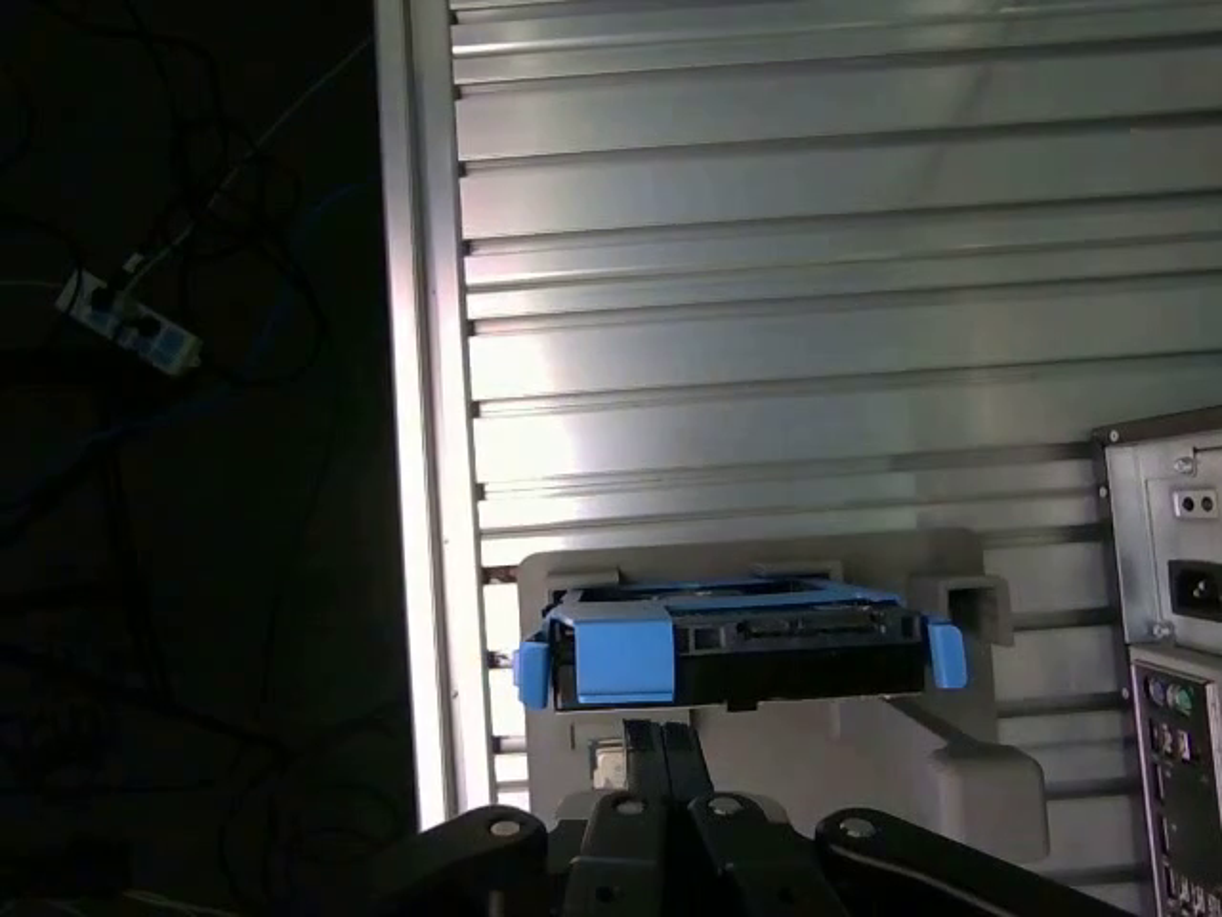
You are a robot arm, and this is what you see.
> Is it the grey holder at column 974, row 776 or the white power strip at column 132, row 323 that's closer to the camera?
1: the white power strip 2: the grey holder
2
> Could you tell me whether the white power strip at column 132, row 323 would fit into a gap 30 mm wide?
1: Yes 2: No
2
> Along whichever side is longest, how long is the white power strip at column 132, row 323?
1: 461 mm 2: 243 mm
2
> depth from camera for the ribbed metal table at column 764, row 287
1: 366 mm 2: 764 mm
1
